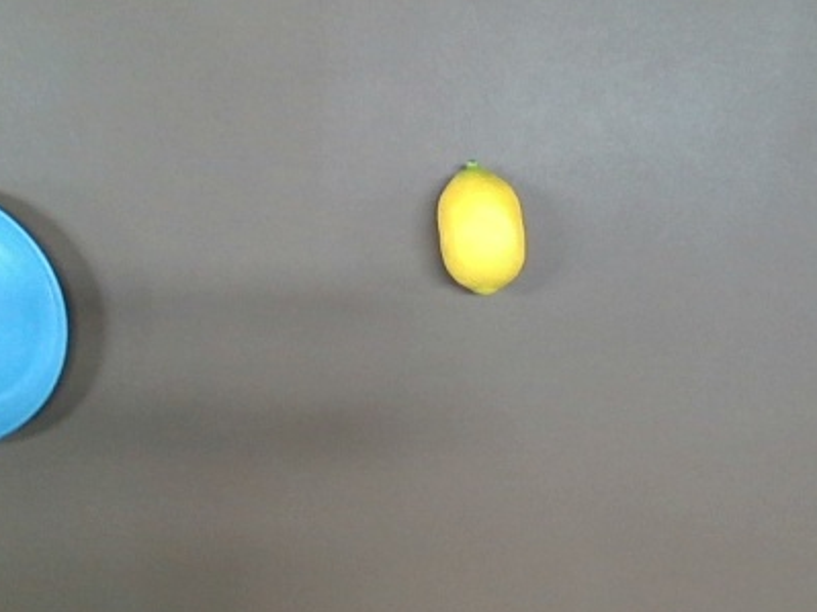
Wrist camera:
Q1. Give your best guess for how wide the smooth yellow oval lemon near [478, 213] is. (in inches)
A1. 2.2 inches

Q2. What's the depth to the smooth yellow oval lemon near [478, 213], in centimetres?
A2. 52.6 centimetres

